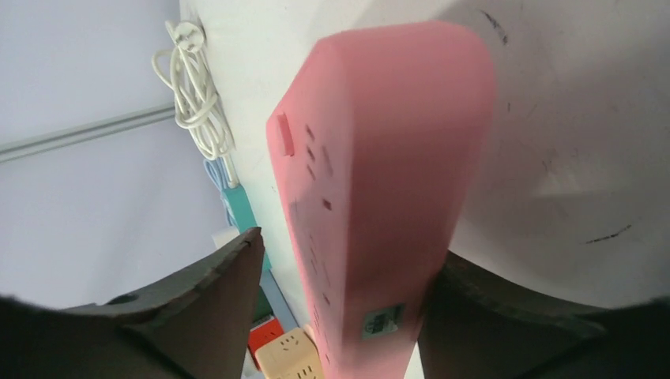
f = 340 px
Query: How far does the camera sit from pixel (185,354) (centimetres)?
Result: That's 7.0 cm.
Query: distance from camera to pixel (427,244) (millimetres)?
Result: It's 87 mm away.
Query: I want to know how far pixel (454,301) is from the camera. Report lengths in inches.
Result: I'd estimate 3.3 in.
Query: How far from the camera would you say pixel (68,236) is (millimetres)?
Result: Depth: 766 mm.
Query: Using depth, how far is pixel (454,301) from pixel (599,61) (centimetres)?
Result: Best guess: 7.0 cm.
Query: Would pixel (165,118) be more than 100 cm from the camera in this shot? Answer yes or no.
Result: No
